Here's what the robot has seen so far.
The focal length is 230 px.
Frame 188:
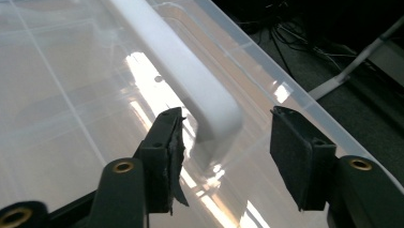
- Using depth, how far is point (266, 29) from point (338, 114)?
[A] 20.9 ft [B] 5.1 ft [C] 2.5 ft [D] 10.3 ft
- C
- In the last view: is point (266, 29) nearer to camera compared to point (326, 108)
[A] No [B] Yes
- A
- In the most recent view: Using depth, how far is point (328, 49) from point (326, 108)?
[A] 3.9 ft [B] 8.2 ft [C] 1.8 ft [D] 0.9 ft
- C
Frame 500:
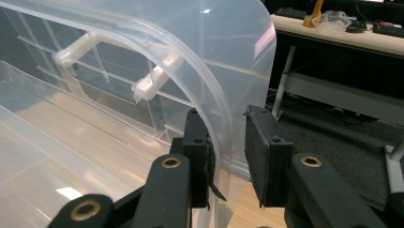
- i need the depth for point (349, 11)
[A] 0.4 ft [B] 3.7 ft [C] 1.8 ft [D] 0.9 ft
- B
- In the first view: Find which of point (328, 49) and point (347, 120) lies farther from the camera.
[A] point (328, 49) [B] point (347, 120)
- A
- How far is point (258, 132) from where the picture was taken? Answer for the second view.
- 0.3 ft
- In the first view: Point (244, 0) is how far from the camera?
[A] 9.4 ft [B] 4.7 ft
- B
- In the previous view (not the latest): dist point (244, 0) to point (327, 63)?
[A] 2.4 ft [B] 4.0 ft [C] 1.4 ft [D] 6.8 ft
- A
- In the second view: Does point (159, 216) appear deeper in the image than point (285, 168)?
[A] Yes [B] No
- B
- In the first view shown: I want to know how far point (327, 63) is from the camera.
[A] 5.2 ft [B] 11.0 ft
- A
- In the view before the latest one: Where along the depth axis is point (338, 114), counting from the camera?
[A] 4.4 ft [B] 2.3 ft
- A
